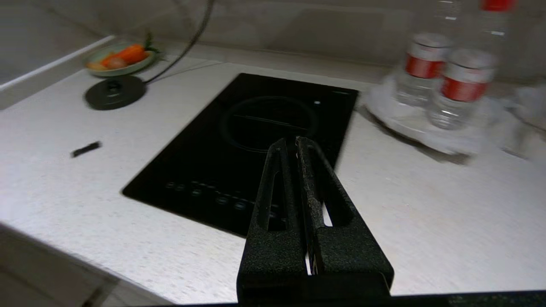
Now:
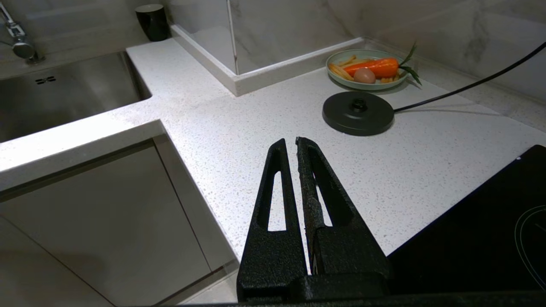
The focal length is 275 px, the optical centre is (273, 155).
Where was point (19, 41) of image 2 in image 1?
out of view
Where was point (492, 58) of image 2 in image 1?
[371, 43]
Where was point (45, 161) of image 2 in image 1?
out of view
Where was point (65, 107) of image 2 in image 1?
out of view
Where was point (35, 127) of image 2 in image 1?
out of view
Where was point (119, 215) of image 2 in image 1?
hidden
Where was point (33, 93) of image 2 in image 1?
out of view
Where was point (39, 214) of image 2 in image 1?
out of view
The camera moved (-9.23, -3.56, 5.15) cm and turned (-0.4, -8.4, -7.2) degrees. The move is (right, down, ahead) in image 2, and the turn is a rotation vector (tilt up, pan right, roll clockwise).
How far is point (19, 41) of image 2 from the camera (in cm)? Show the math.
Match in image 1: out of view, so can't triangulate
Depth ≈ 78.4 cm
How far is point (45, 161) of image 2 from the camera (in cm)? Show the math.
Match in image 1: out of view, so can't triangulate
Depth ≈ 51.9 cm
